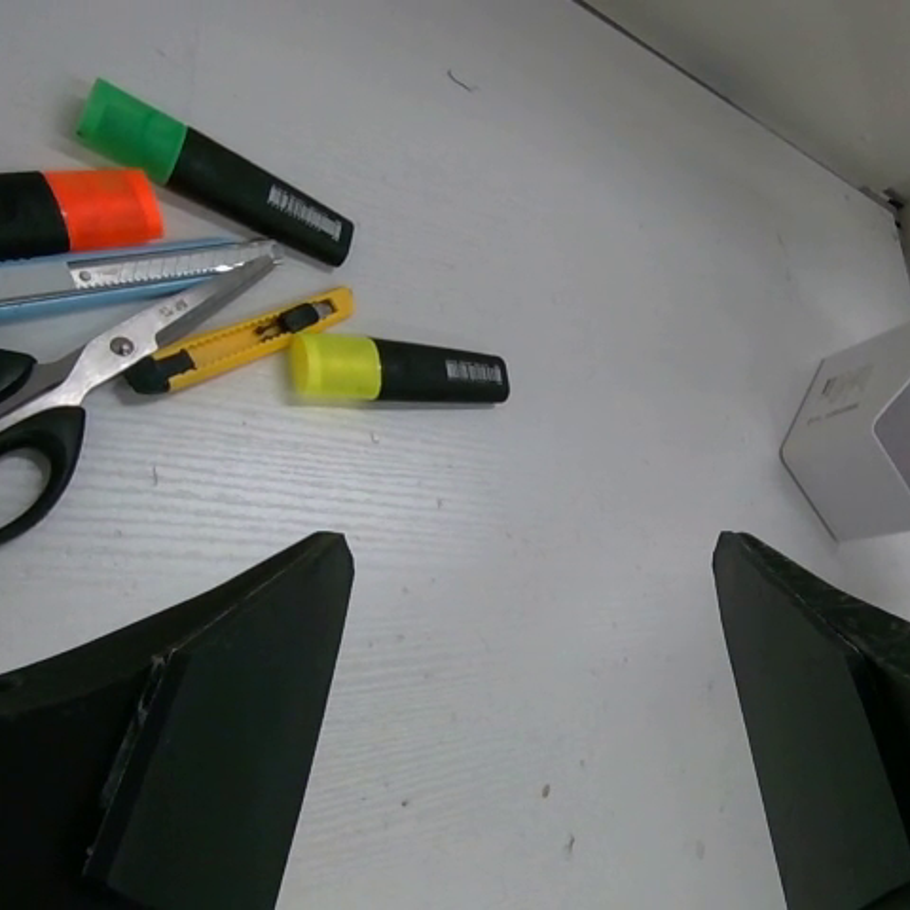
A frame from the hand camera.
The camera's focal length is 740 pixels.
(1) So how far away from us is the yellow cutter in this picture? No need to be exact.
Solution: Approximately 273 mm.
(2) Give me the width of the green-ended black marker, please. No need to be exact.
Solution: Around 24 mm, I'd say.
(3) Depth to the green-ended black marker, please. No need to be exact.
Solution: Somewhere near 264 mm.
